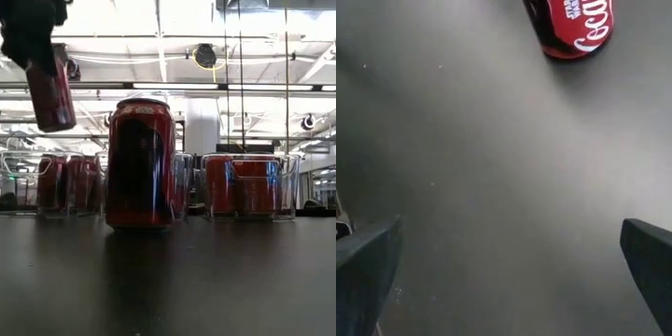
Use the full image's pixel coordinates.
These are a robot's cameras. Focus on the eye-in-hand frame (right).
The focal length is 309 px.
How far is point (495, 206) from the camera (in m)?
0.265
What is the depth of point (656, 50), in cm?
24.3
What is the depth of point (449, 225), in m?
0.279
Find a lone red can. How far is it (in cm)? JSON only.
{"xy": [573, 27], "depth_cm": 23.1}
